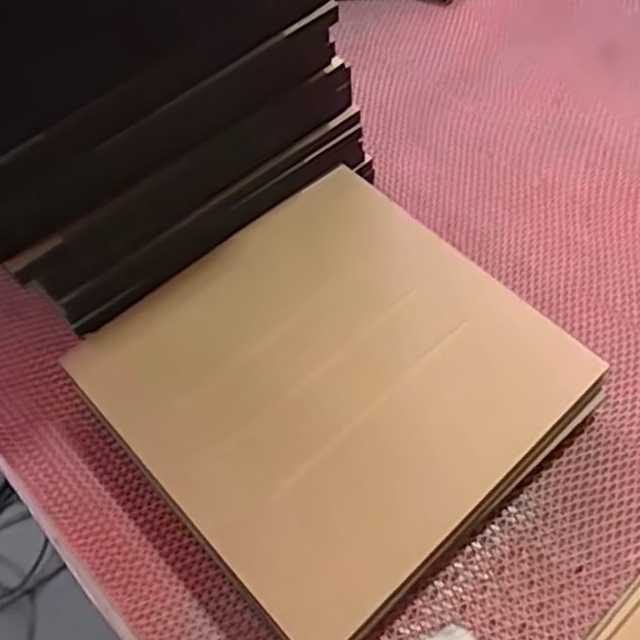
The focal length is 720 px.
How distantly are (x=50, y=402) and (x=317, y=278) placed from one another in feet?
0.663

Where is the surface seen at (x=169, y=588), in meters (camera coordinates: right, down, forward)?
(-0.088, 0.157, 0.427)

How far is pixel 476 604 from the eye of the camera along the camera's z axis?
415 millimetres

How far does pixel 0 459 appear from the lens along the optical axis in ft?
1.551

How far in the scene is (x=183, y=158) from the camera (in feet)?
1.385

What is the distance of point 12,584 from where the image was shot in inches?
43.69

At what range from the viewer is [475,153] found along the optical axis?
594mm

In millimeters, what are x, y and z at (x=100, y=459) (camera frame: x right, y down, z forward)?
(-141, 89, 469)

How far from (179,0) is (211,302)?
0.198 meters

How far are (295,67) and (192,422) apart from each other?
224 millimetres

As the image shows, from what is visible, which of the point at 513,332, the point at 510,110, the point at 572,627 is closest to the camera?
the point at 572,627

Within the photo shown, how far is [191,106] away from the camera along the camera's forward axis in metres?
0.393

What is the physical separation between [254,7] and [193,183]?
0.113 meters

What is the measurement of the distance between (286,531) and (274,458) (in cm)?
4.4

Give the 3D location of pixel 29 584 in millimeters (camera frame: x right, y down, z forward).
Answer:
(-440, 400, 1109)

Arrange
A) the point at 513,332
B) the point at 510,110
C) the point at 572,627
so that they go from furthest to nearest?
the point at 510,110 > the point at 513,332 > the point at 572,627

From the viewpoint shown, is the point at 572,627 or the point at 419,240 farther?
the point at 419,240

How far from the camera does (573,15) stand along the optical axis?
68.3 cm

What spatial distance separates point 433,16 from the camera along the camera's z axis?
65.7 centimetres

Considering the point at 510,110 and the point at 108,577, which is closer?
the point at 108,577

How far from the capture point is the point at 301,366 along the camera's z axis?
0.448 metres

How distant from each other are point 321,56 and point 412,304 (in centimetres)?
16.6
